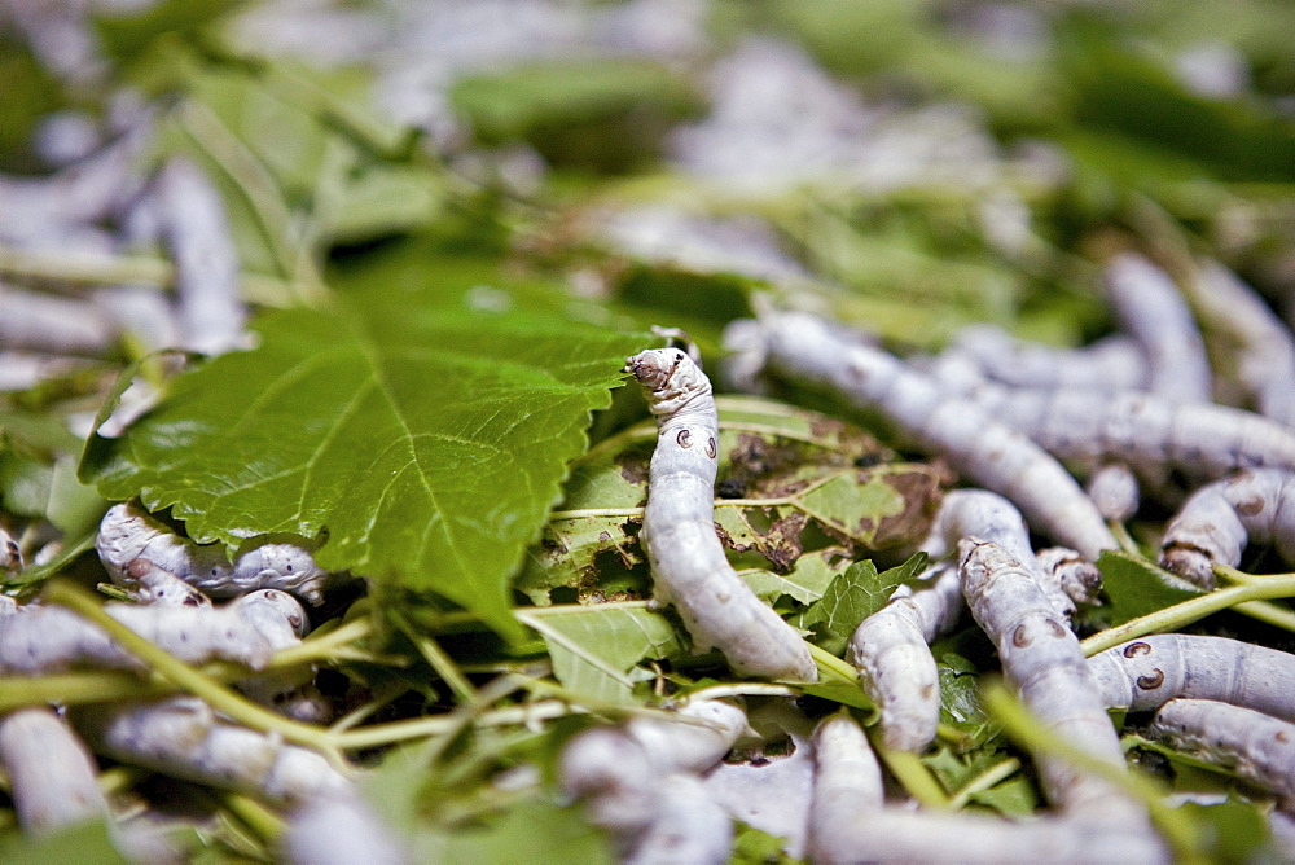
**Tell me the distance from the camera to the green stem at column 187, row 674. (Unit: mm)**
Approx. 133mm

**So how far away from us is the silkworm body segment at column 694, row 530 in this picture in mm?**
Approx. 145mm

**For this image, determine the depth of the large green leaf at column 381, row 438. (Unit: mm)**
Approx. 164mm

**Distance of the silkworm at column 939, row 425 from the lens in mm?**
Approx. 183mm

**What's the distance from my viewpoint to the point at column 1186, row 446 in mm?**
Approx. 184mm

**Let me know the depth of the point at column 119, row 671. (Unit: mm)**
Approx. 136mm

